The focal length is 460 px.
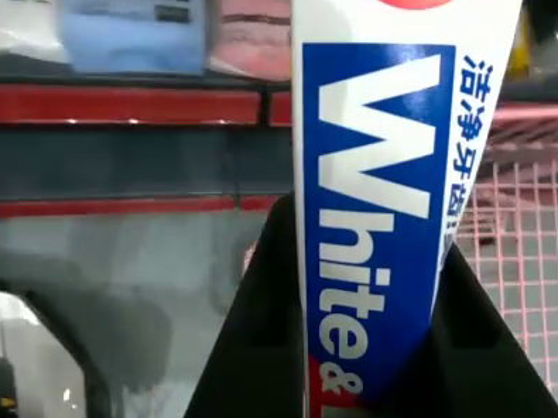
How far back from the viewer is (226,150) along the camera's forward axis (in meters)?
0.866

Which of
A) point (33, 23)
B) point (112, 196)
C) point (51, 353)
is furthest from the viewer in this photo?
point (112, 196)

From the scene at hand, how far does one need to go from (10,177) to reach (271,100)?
544 mm

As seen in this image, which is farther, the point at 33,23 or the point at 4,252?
the point at 4,252

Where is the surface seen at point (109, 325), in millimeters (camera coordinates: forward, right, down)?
(878, -315, 218)

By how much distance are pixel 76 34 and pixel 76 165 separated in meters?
0.439

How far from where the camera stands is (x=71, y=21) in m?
0.422

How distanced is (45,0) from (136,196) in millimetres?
438

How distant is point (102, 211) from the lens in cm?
83.3

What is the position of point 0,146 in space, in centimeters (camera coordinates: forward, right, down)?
(80.7, -46.5, -10.5)

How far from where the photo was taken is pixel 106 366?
2.867ft

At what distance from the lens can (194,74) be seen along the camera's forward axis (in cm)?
45.1

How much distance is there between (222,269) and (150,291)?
141 mm

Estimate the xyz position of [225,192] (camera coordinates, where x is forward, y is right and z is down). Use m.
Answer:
(0.861, -0.097, -0.029)

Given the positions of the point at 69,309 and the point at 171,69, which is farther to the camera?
the point at 69,309

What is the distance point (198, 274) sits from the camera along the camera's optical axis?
910mm

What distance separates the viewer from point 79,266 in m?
0.872

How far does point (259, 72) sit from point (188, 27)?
0.075 metres

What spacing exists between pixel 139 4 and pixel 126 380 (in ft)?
2.298

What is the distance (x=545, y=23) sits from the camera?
488mm

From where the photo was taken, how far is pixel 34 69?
44.1cm

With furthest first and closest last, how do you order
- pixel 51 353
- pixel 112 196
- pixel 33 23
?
1. pixel 112 196
2. pixel 51 353
3. pixel 33 23

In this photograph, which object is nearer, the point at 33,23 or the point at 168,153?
the point at 33,23
